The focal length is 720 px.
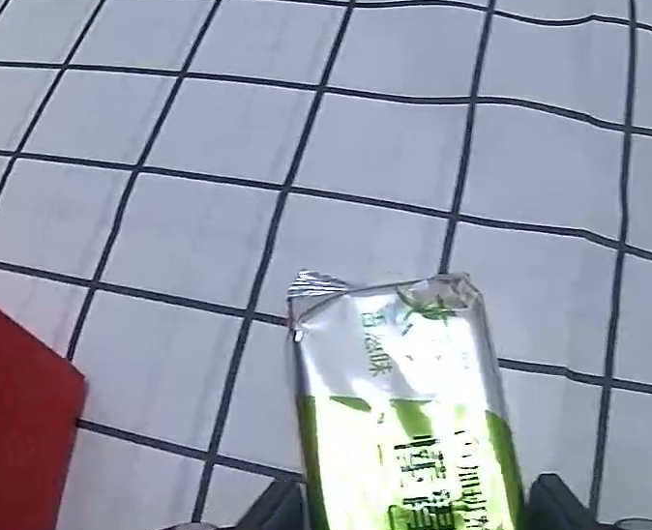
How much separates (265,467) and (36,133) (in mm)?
138

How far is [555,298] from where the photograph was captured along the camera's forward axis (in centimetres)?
18.4

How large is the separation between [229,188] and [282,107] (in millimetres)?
32

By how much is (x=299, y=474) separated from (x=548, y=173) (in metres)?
0.108

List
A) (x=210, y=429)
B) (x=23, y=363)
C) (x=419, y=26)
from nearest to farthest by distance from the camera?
(x=23, y=363) → (x=210, y=429) → (x=419, y=26)

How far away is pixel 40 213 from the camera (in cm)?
21.5

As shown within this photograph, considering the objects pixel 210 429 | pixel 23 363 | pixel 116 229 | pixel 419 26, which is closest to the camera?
pixel 23 363

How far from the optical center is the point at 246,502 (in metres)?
0.171

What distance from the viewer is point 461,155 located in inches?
8.08

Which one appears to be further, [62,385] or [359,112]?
[359,112]

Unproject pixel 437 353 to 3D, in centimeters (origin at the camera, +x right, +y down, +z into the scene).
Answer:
(2.3, 1.9, 15.0)

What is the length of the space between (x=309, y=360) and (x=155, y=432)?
0.054 metres

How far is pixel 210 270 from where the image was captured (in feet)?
0.654

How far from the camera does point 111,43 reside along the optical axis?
24.4 centimetres

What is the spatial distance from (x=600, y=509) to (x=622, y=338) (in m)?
0.045

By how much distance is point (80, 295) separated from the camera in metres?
0.201

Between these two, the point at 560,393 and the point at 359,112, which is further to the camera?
the point at 359,112

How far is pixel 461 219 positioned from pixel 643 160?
0.190 feet

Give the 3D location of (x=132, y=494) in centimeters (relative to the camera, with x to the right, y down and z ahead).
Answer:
(-5.1, 5.8, 17.5)

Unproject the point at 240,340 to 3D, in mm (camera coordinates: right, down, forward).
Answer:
(-23, 20, 189)

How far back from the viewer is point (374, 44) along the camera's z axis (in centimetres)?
22.8

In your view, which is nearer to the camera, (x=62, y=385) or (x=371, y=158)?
(x=62, y=385)

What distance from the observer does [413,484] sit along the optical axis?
139 mm
